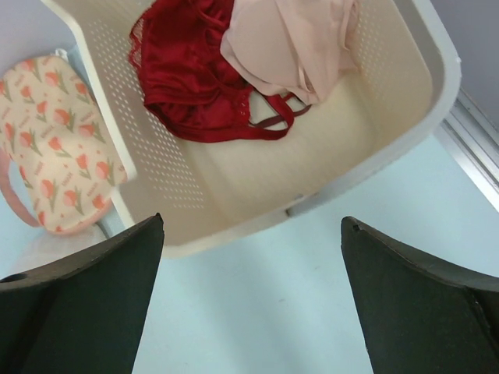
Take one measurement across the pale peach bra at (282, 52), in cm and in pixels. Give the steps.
True size ≈ 14.9 cm
Opposite edges: (221, 52), (350, 52)
Size in the image = 350 − 221 = 129 px
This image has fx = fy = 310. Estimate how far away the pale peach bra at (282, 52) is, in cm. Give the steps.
Depth = focal length × true size ÷ size in the image = 310 × 14.9 ÷ 129 = 35.8 cm
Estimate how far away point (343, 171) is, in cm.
38.2
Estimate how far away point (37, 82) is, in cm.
48.3
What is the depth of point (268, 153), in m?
0.409
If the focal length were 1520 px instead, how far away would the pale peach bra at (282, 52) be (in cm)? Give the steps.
Depth = focal length × true size ÷ size in the image = 1520 × 14.9 ÷ 129 = 175.6 cm
